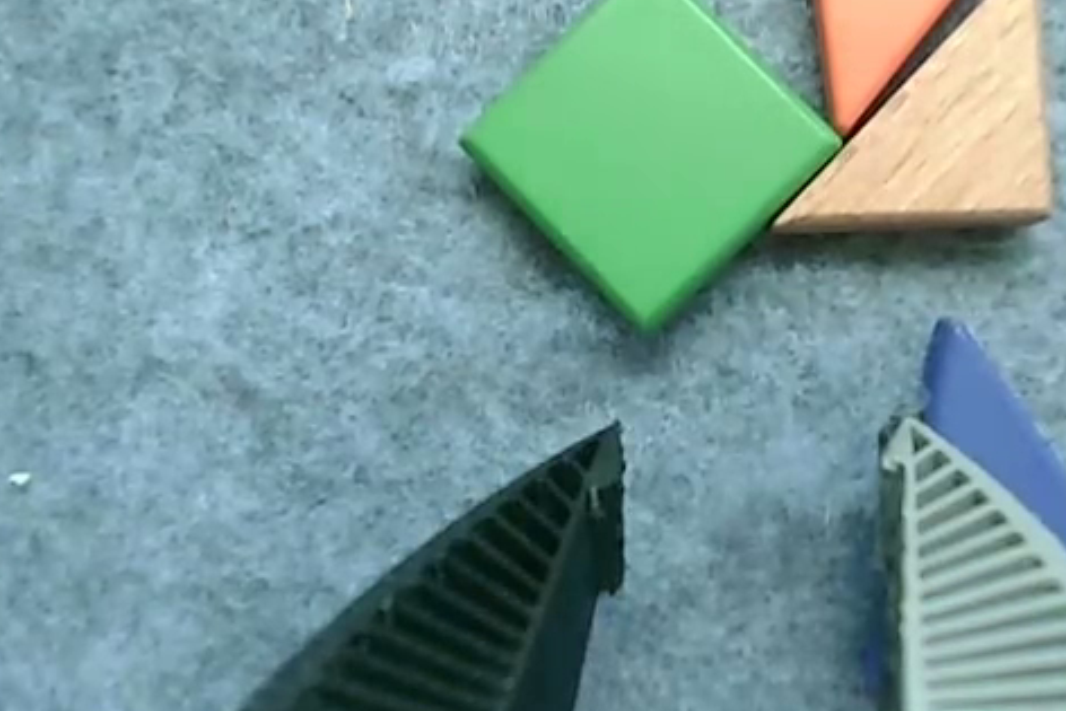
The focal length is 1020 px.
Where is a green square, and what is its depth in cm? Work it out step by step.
Pixel: (649, 143)
Edge pixels: (553, 47), (747, 240)
Apparent size = √((747 - 553)² + (240 - 47)²) = 274 px
Physical size ≈ 3.5 cm
Distance = focal length × physical size / apparent size = 1020 × 3.5 / 274 = 13.0 cm
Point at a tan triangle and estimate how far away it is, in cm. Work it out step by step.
Pixel: (954, 154)
Edge pixels: (901, 89), (1039, 219)
Apparent size = √((1039 - 901)² + (219 - 89)²) = 190 px
Physical size ≈ 2.4 cm
Distance = focal length × physical size / apparent size = 1020 × 2.4 / 190 = 12.9 cm
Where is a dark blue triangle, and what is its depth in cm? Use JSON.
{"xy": [974, 409], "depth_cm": 12.4}
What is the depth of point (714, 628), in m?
0.131
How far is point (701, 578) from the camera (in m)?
0.132
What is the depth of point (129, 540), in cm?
13.5
